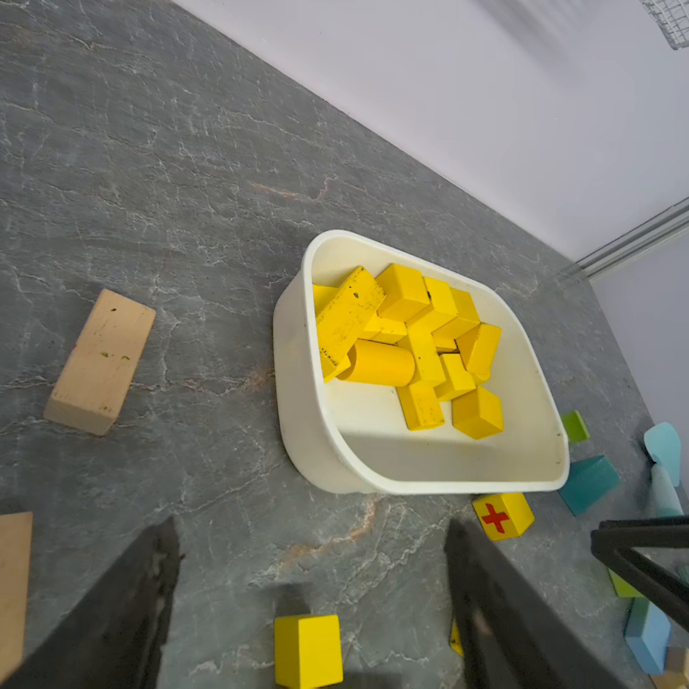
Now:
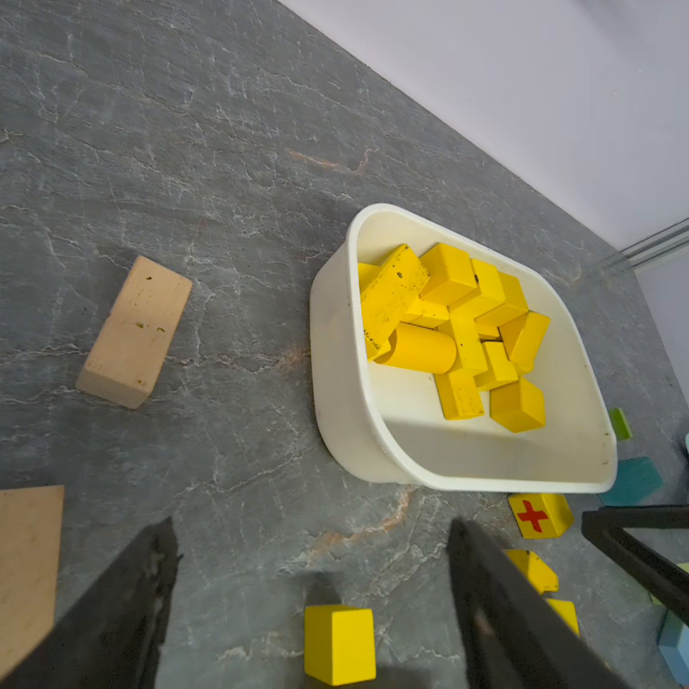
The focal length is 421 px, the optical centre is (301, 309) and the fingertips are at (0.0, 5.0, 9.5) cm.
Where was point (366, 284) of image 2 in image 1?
[324, 305]
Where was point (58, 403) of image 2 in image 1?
[27, 433]
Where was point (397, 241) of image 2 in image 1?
[353, 263]
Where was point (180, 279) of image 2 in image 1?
[143, 309]
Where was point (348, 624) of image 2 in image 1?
[314, 631]
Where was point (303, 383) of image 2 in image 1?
[268, 403]
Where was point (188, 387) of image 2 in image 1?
[155, 412]
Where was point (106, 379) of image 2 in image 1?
[72, 407]
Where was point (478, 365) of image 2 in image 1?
[437, 376]
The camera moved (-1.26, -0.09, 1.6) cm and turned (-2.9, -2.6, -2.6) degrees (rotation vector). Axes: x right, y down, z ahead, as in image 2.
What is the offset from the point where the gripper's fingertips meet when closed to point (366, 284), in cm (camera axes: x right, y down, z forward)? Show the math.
In image 1: (324, 305)
Lens distortion: small
With the camera's turn undone = (324, 305) rotated by (2.9, 2.6, 2.6) degrees = (344, 285)
Disparity in x = 344 − 366 = -22 px
Pixels from centre = 344 − 301 = 43 px
Depth = (focal length × move right − pixels from centre × move ahead) ÷ disparity = (421 × (-1.26) − 43 × 1.6) ÷ (-22) = (-530.46 − 68.8) ÷ (-22) = -599.26 ÷ (-22) = 27.2 cm
Right of the camera = (x − centre x) × depth ÷ focal length = (366 − 301) × 27.2 ÷ 421 = 4.2 cm
Down from the camera = (y − centre y) × depth ÷ focal length = (284 − 309) × 27.2 ÷ 421 = -1.6 cm
From the fingertips = (right, down, depth) − fingertips = (4.2, -1.6, 27.2) − (0.0, 5.0, 9.5) = (4.2, -6.6, 17.7) cm
Between the fingers? no
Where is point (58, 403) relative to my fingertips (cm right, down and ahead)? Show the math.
In image 1: (27, 433)
Lens distortion: small
With the camera's turn undone = (27, 433) rotated by (2.9, 2.6, 2.6) degrees = (52, 396)
Disparity in y = 396 − 403 = -7 px, too small to triangulate
Depth by eye ≈ 18.9 cm
Right of the camera ≈ -11.0 cm
Down from the camera ≈ 3.9 cm
From the fingertips = (right, down, depth) − fingertips = (-11.0, 3.9, 18.9) − (0.0, 5.0, 9.5) = (-11.0, -1.1, 9.4) cm
Between the fingers? no
